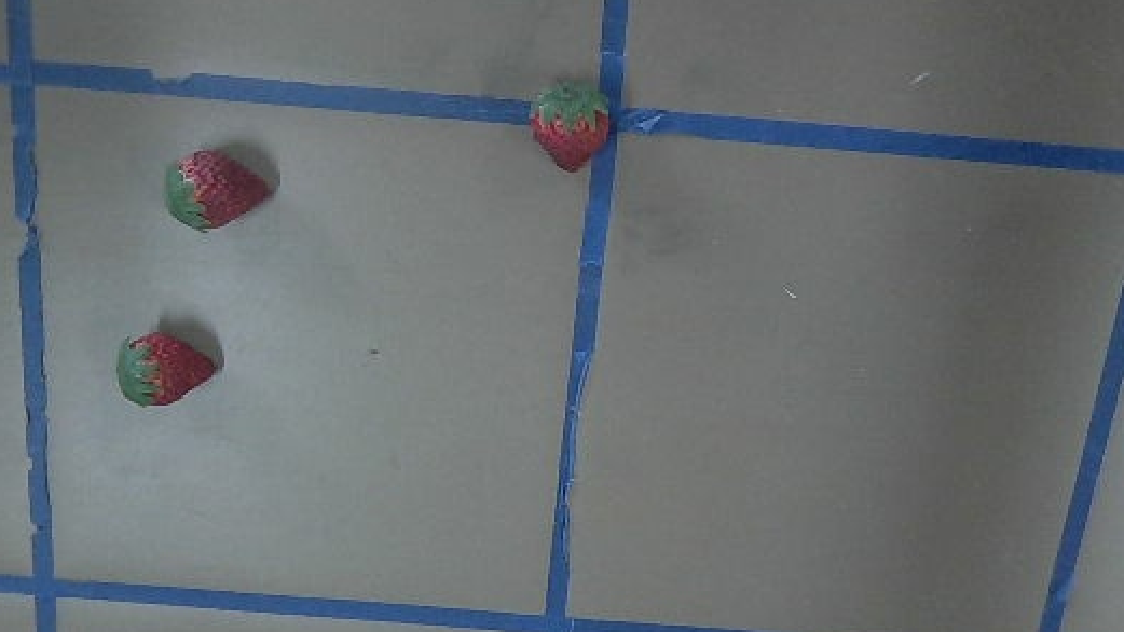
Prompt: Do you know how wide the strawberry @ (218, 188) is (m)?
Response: 0.035 metres

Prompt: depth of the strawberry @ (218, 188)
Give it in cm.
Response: 39.6 centimetres

